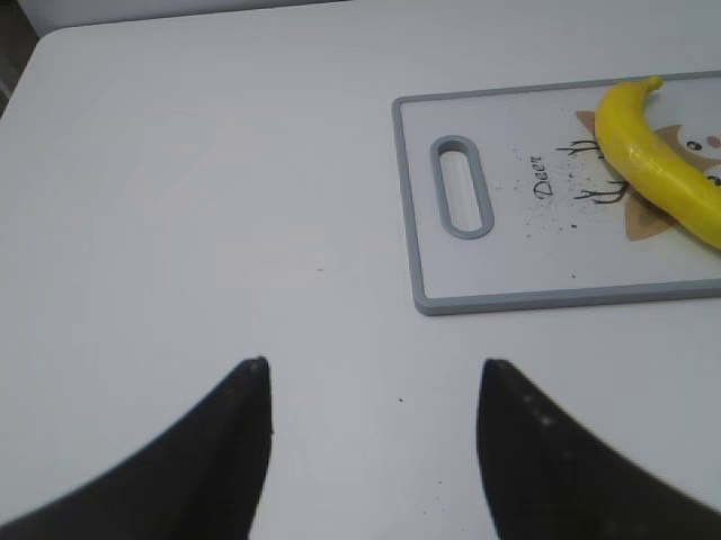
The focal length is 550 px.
How far is pixel (455, 93) from me, looking through this camera? (Unit: millimeters) 512 millimeters
Range to the board near (496, 297)? (Unit: millimeters) 385 millimeters
In this picture, how far from the camera is pixel (407, 114)? (Unit: millimeters) 506 millimeters
In this image, is pixel (649, 149) over 200 millimeters away from the camera? Answer yes or no. yes
Tell me how far into the scene pixel (109, 57) sits, measured from the camera. (Unit: millimeters) 590 millimeters
Tell me: pixel (472, 460) or pixel (321, 91), which is nearer the camera? pixel (472, 460)
